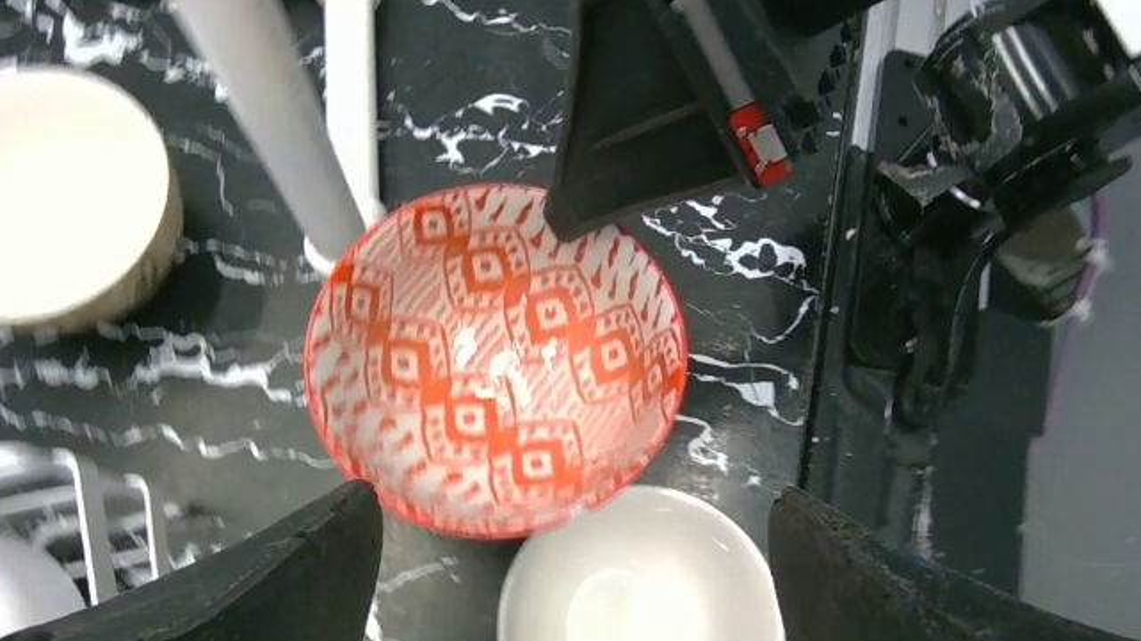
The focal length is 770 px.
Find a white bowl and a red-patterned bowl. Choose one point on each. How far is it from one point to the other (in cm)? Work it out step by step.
White bowl: at (29, 210), depth ≈ 34.6 cm
Red-patterned bowl: at (495, 335), depth ≈ 28.5 cm
Gap in the image plane ≈ 22.9 cm
Depth gap = 34.6 - 28.5 = 6.1 cm
Distance = sqrt(gap in the image plane^2 + depth gap^2) = sqrt(22.9^2 + 6.1^2) = 23.7 cm
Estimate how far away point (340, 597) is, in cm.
12.4
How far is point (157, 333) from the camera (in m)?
0.376
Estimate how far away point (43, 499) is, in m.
0.258
